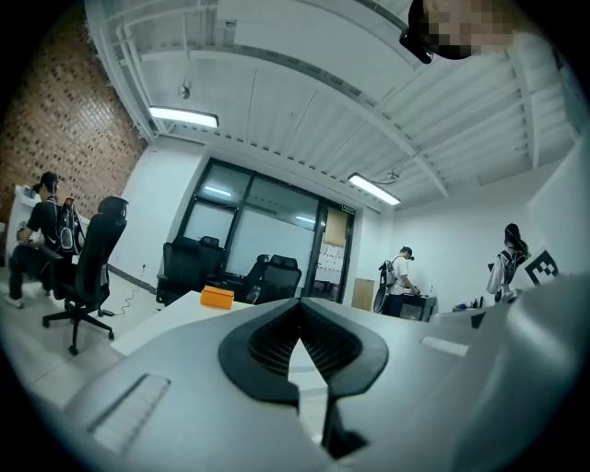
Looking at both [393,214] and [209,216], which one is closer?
[209,216]

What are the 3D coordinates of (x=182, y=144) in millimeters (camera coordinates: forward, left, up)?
(1904, 2158, 1660)

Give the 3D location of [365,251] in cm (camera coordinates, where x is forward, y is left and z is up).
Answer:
(289.0, -153.2, -42.5)

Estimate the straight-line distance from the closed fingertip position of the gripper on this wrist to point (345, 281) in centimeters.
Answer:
319.9

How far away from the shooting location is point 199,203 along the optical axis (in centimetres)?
222.3

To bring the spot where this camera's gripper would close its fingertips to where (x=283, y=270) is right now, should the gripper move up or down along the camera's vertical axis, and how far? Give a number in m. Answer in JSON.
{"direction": "down", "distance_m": 0.431}

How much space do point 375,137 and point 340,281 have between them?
2.81 m

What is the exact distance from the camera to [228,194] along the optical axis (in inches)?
95.87

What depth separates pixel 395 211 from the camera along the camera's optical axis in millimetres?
3008

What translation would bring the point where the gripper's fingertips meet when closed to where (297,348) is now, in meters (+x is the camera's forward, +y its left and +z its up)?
(0.284, 0.006, -0.348)

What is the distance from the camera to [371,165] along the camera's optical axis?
2.13m

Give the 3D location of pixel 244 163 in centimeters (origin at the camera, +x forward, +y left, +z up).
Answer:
(244.4, 100.9, 133.4)

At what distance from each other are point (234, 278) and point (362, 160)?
301.5 cm

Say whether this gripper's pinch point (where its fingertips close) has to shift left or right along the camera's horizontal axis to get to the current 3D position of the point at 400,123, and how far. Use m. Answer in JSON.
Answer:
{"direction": "right", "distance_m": 1.308}

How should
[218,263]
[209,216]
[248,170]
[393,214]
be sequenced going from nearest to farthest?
[218,263]
[209,216]
[248,170]
[393,214]

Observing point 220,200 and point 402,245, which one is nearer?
point 220,200

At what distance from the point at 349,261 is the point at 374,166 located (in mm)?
2040

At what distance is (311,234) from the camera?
290.3 centimetres

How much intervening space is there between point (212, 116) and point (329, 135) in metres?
1.61

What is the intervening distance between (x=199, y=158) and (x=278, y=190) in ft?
5.40

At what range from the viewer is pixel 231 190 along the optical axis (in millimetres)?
2473

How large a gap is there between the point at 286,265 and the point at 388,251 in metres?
2.53

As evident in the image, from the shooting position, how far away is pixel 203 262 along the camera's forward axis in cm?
185.5

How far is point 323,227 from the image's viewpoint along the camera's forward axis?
117.98 inches

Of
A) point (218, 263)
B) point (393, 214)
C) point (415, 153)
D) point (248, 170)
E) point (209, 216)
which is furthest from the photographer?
point (393, 214)

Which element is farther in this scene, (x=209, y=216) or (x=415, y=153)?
(x=209, y=216)

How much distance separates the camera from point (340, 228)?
316.6 cm
